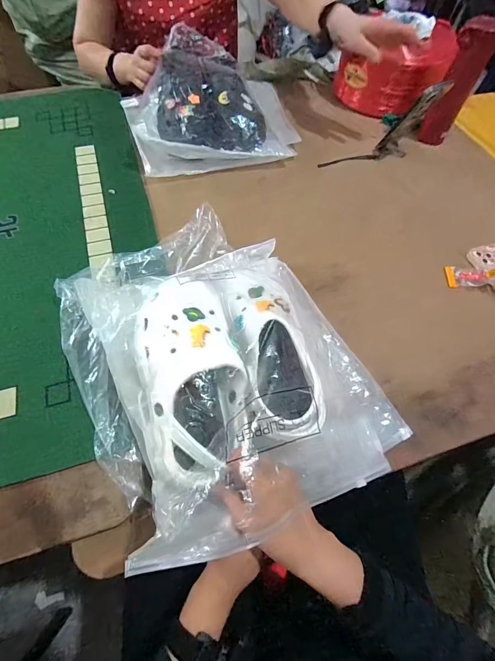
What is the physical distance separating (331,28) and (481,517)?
35.21 inches

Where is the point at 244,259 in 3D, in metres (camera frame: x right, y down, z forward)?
(-0.005, -0.117, 0.542)

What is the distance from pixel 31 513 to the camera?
1.223 ft

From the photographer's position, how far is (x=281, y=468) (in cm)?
33.2

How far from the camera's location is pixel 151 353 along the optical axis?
0.373 meters

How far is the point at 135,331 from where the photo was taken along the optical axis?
388 mm

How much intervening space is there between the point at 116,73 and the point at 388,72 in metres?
0.636

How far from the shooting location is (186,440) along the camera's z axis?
0.338 metres

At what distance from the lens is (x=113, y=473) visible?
0.393 meters

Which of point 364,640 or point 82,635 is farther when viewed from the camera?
point 82,635

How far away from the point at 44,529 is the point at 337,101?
3.354ft

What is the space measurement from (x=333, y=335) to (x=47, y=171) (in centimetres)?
61.9

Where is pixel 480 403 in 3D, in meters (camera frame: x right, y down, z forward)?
(0.332, 0.103, 0.468)

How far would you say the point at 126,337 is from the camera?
38.6cm

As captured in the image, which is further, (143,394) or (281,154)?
(281,154)

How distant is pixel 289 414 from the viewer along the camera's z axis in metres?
0.341

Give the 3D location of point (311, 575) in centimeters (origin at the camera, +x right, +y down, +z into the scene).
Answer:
(5.9, 22.8, 30.7)

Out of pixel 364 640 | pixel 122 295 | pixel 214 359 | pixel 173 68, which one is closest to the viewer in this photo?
pixel 214 359

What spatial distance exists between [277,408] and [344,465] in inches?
4.75

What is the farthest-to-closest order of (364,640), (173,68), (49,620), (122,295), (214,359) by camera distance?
(49,620) > (173,68) > (364,640) > (122,295) > (214,359)

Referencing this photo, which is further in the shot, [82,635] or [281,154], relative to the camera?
[82,635]

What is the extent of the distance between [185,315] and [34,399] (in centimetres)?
23.5

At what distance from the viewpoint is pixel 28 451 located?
40.4cm
